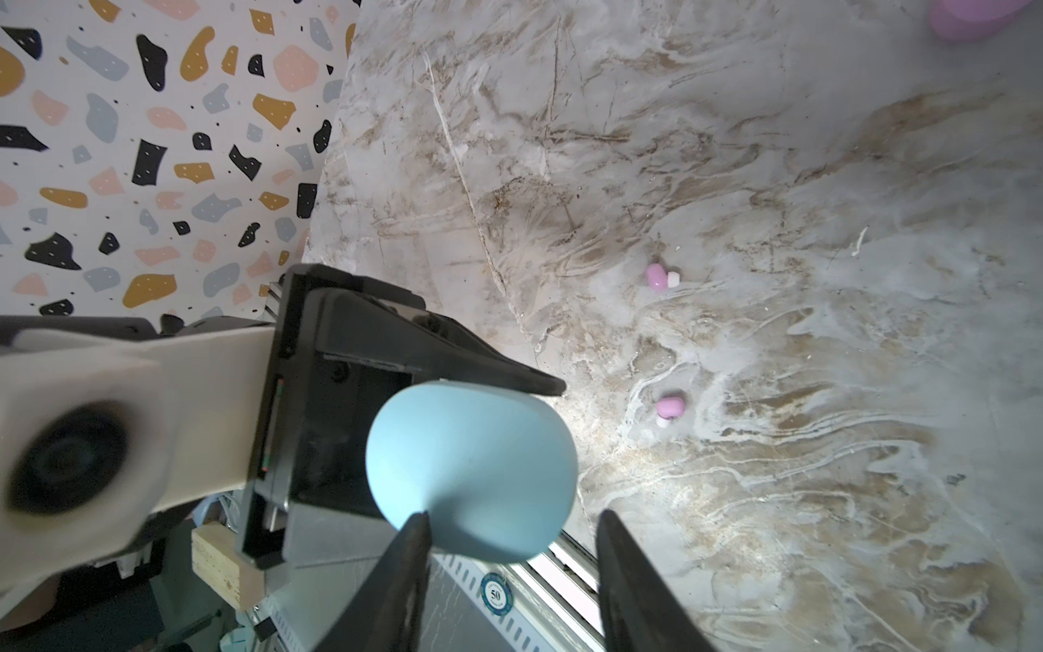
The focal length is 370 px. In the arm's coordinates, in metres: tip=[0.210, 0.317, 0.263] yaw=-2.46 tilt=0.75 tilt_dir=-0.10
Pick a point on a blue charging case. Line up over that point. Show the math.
Blue charging case: pixel (469, 469)
Where the gripper would land: (510, 531)
Gap right in the image ~ -0.009 m
Gap up in the image ~ 0.015 m
Image right, in the arm's axes = (cos(yaw), sin(yaw)) = (cos(-2.46), sin(-2.46)) = (-0.777, -0.630)
Image up, in the arm's axes = (-sin(yaw), cos(yaw)) = (0.630, -0.777)
Move = gap right * image right + gap up * image up = -0.009 * (-0.777, -0.630) + 0.015 * (0.630, -0.777) = (0.016, -0.006) m
New position = tip + move = (0.210, 0.317) + (0.016, -0.006) = (0.226, 0.311) m
Distance to move = sqrt(0.016**2 + (-0.006)**2) = 0.017 m
Lined up already (within 0.02 m)? 0.017 < 0.02, so yes
